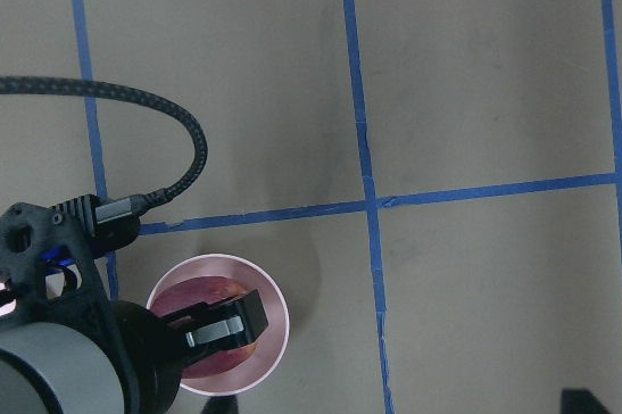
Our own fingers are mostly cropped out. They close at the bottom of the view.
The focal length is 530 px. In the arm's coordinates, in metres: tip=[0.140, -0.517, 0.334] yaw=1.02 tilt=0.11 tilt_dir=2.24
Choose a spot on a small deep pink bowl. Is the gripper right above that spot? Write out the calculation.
Small deep pink bowl: pixel (237, 380)
Where the gripper would land: (361, 275)
Error right in the image ≈ -0.111 m
Error up in the image ≈ -0.083 m
Image right, in the arm's axes = (cos(yaw), sin(yaw)) = (cos(1.02), sin(1.02)) = (0.523, 0.852)
Image up, in the arm's axes = (-sin(yaw), cos(yaw)) = (-0.852, 0.523)
Move = error right · image right + error up · image up = -0.111 · (0.523, 0.852) + (-0.083) · (-0.852, 0.523) = (0.013, -0.138) m
Goal = tip + move = (0.140, -0.517) + (0.013, -0.138) = (0.153, -0.655) m
Length of the move = √(0.013² + (-0.138)²) = 0.139 m
Lined up (within 0.02 m)? 0.139 ≥ 0.02, so no
